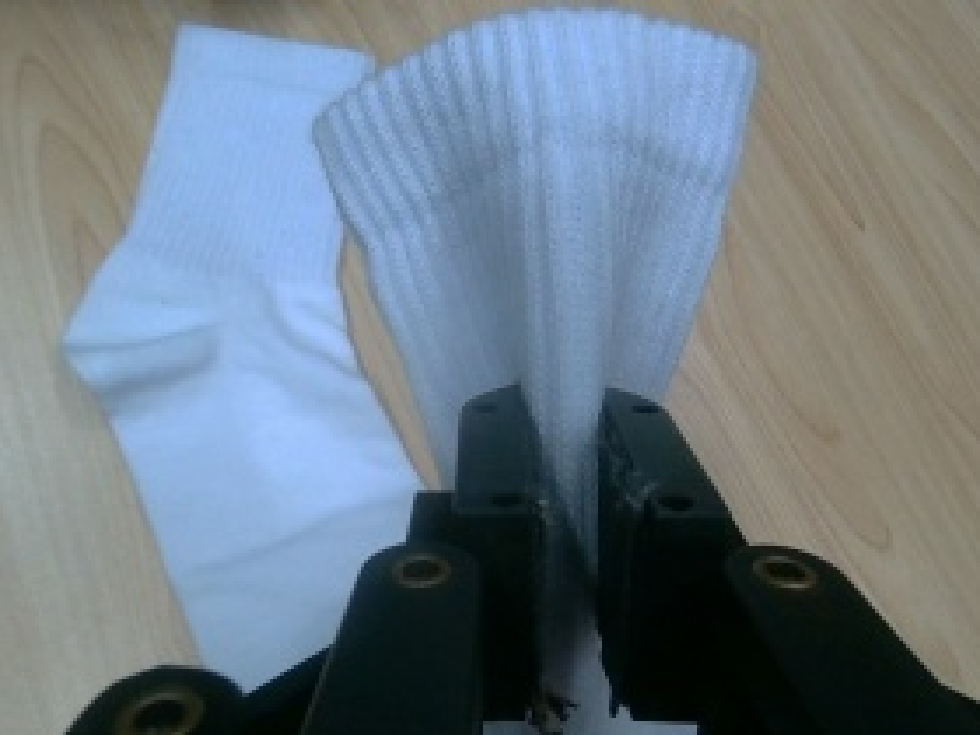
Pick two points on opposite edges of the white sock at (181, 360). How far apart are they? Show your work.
Physical span ≈ 8.3 cm
Edge pixels: (81, 373), (349, 341)
Span in pixels = sqrt((349 - 81)^2 + (373 - 341)^2) = 270 px
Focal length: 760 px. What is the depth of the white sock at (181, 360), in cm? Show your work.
Distance = focal length * physical span / span in pixels = 760 * 8.3 / 270 = 23.4 cm
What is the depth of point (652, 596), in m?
0.08
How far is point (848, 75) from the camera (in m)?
0.33
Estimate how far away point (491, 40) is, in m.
0.10
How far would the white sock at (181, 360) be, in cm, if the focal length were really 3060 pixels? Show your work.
Distance = focal length * physical span / span in pixels = 3060 * 8.3 / 270 = 94.1 cm
